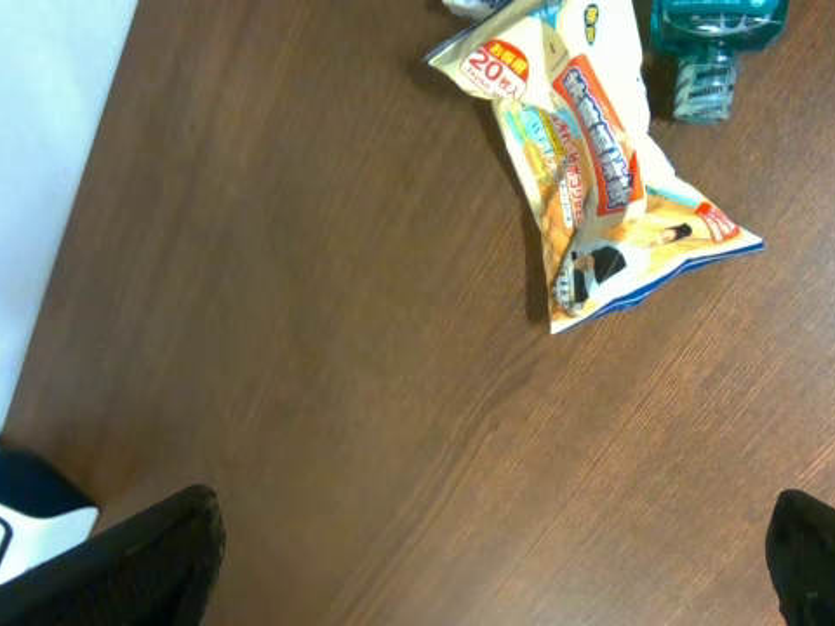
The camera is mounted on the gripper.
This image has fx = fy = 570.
* **vertical TCP jog to the yellow packet at (545,59) in wrist frame:** up 0.068 m
* **forward reach from fingertips to the yellow packet at (545,59):** 0.263 m
* **lateral move to align with the yellow packet at (545,59):** right 0.027 m
